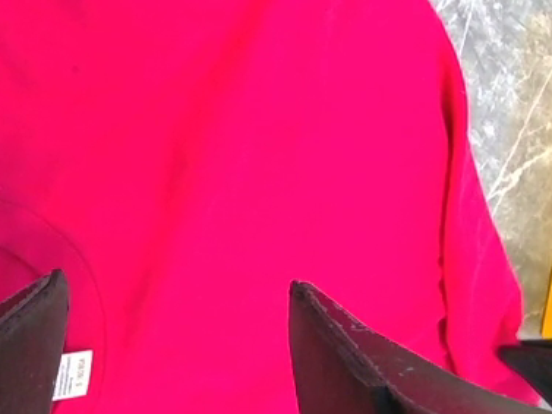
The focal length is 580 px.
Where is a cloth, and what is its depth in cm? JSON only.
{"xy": [196, 106], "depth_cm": 29.1}
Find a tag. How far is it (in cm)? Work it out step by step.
Pixel: (73, 376)
Edge pixels: (69, 398), (77, 353)
Apparent size = sqrt((77 - 69)^2 + (398 - 353)^2) = 46 px
Real size: about 2.3 cm
Depth = focal length * real size / apparent size = 580 * 2.3 / 46 = 29.0 cm
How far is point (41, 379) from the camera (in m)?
0.127
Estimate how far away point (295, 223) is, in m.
0.356
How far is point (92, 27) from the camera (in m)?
0.254
